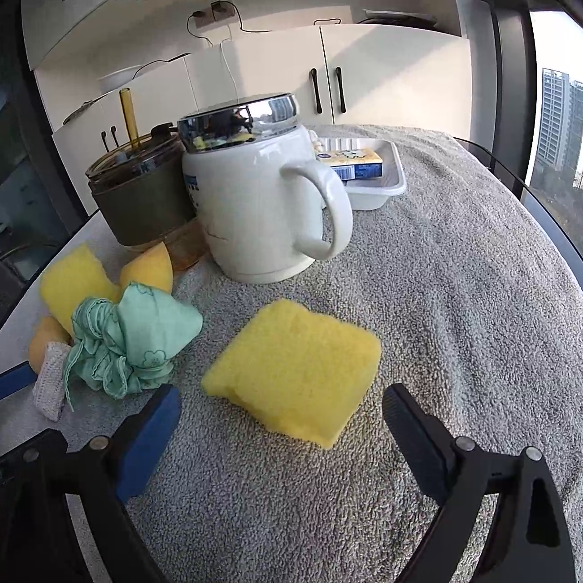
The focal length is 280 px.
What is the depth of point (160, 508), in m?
0.10
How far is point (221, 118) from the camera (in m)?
0.11
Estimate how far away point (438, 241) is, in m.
0.19
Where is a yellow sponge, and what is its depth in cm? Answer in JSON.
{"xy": [301, 369], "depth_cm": 11.6}
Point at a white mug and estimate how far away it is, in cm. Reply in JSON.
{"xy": [253, 193], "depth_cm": 14.0}
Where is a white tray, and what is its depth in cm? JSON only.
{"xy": [368, 195], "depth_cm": 20.2}
